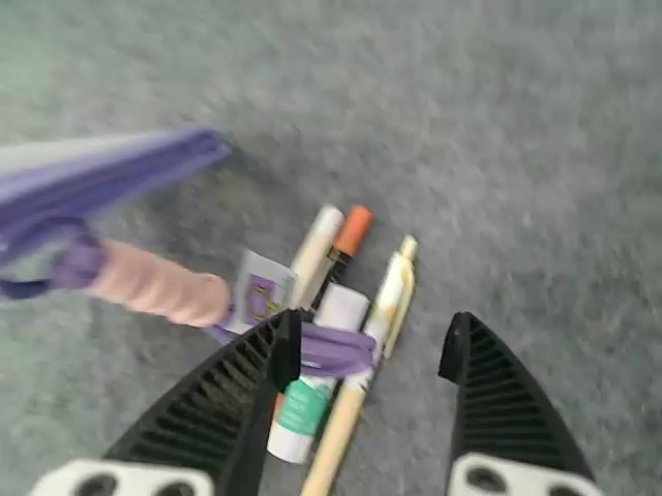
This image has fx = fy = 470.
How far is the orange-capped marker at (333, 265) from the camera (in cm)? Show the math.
Real span ≈ 6.0 cm
Opposite edges: (307, 312), (366, 208)
Span in the image = √((366 − 307)² + (312 − 208)²) = 120 px
Distance = focal length × real span ÷ span in the image = 470 × 6.0 ÷ 120 = 23.5 cm
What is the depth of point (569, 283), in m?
0.215
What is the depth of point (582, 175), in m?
0.228
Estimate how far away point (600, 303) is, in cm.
21.0
